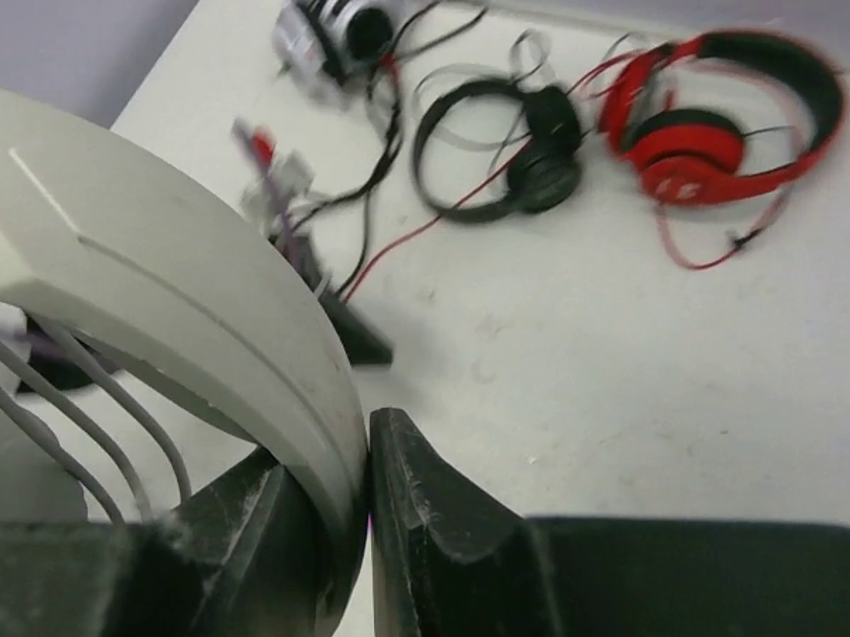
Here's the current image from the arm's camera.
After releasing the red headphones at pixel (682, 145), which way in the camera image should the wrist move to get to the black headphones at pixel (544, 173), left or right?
Left.
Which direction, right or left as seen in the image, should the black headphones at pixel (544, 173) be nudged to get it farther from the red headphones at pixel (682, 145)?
Left.
